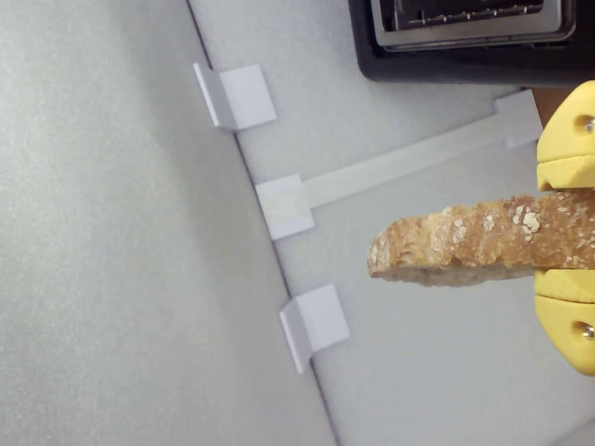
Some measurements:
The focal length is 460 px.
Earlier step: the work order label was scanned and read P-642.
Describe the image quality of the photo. Slightly soft and grainy, with even lighting.
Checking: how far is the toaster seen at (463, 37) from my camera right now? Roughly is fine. around 441 mm
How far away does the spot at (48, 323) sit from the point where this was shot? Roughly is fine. around 304 mm
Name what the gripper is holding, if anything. The gripper is holding a piece of crusty bread.
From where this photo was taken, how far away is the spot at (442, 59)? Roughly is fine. around 480 mm
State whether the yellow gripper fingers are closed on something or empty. The yellow fingers are closed on an item between them.
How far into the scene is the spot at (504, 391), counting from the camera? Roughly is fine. around 677 mm
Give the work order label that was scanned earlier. P-642
